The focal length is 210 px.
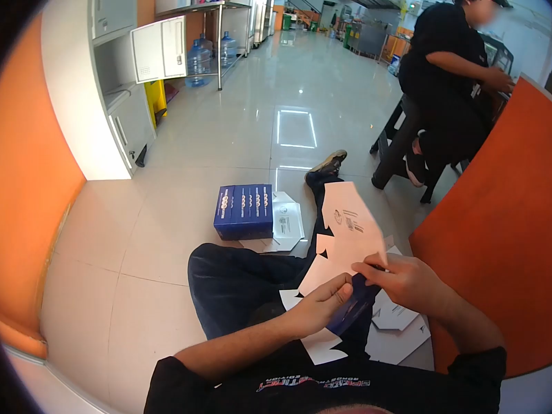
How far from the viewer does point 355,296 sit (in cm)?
28.7

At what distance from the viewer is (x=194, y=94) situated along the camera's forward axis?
175.7 cm

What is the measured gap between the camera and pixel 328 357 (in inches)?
9.31

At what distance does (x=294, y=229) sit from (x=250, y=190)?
235 mm

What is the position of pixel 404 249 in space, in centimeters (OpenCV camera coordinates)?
(56.5, 18.7, 79.5)

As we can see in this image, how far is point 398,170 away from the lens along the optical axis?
2.936 ft

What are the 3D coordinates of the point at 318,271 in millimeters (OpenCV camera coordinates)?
(103, 158, 493)

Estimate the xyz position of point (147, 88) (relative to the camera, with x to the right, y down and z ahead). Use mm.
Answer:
(-859, -768, 1033)

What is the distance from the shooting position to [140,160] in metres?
1.025

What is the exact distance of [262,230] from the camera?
0.748m

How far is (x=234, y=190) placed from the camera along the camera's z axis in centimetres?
79.3

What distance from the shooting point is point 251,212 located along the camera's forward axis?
0.734 meters

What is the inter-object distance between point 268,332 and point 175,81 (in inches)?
90.24

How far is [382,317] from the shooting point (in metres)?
0.591

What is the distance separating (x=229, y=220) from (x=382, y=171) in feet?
2.556

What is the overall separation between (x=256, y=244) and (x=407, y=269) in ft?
2.005
